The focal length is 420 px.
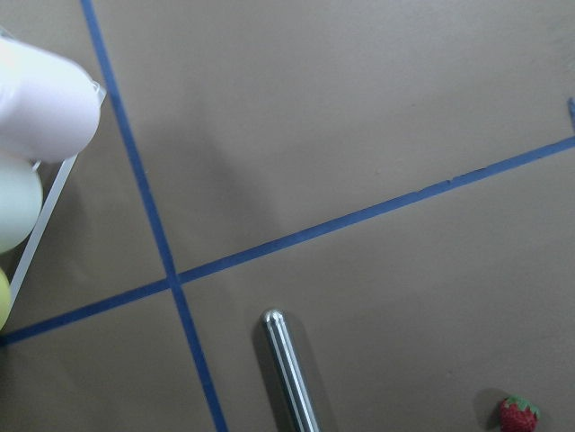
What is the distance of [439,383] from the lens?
37.4 cm

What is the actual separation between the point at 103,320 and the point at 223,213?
141 mm

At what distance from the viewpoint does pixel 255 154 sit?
38.4 centimetres

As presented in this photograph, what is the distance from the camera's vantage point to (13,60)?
0.24 meters

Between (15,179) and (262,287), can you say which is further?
(262,287)

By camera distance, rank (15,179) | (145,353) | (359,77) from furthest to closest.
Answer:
(359,77)
(145,353)
(15,179)

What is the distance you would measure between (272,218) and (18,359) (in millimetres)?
255

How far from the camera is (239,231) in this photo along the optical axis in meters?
0.38

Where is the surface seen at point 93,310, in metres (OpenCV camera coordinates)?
(-0.172, 0.081, 0.370)

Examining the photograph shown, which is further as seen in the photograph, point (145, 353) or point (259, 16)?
point (259, 16)

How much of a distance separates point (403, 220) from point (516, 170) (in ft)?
0.38

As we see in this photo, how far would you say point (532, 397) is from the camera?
0.38m

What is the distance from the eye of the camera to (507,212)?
0.39m

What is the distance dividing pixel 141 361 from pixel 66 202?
157 mm

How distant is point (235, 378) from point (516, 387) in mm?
252

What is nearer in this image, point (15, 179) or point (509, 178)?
point (15, 179)

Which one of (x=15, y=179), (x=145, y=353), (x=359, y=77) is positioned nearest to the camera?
(x=15, y=179)

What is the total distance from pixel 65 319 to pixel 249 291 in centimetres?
16.4

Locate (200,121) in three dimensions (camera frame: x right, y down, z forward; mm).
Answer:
(-80, -89, 385)

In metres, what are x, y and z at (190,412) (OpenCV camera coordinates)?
(-0.085, 0.170, 0.366)

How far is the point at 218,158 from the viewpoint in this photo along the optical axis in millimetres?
383

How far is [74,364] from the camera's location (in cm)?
36.6

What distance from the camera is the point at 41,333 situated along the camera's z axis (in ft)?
1.21
